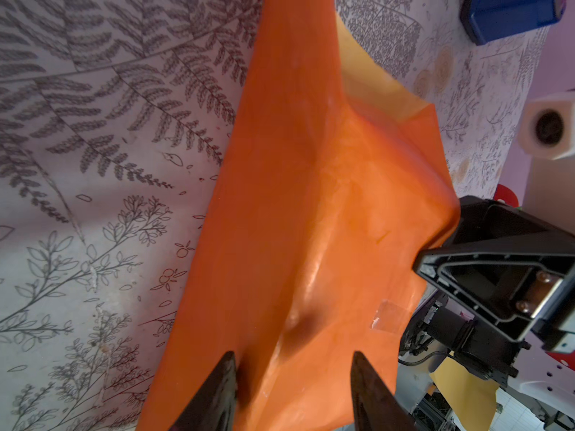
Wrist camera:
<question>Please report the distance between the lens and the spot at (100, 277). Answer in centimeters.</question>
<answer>Approx. 11.9 centimeters.</answer>
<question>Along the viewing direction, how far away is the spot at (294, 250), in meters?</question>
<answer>Approx. 0.090 meters.</answer>
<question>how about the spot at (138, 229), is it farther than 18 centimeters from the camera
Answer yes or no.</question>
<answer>No.</answer>
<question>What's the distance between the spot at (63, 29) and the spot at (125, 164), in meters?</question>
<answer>Approx. 0.046 meters.</answer>
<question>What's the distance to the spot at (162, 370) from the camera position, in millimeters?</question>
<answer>Approx. 144 millimeters.</answer>
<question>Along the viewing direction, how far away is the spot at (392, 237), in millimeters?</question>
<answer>Approx. 124 millimeters.</answer>
